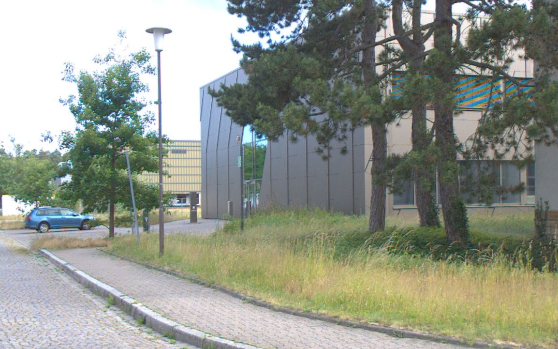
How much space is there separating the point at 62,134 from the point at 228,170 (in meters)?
26.7

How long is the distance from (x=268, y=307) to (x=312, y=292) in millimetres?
723

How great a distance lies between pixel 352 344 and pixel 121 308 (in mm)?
5427

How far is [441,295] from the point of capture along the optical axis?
9660 mm

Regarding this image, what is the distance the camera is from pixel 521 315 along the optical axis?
884 cm

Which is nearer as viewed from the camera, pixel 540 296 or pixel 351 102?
pixel 540 296

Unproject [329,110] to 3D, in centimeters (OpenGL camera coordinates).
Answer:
(120, 146, -1877)

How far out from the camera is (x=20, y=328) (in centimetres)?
999

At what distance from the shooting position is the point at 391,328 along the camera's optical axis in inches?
357

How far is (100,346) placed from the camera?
889 centimetres

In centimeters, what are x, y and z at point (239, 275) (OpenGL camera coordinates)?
(-71, -170, -1376)

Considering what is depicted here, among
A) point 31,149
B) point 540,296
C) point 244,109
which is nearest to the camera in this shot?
point 540,296

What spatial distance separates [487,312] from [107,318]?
550 centimetres

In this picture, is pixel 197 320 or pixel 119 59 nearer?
pixel 197 320

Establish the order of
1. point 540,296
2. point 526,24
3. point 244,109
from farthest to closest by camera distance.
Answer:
1. point 244,109
2. point 526,24
3. point 540,296

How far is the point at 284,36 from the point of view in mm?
24555

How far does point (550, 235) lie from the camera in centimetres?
2491

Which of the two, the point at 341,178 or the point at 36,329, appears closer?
the point at 36,329

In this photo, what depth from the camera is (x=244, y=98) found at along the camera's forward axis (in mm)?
22552

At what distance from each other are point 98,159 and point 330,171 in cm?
1522

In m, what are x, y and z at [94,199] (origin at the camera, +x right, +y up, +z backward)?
(-7.08, -0.91, -29.91)

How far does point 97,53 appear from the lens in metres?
31.0

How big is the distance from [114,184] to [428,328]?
74.2ft
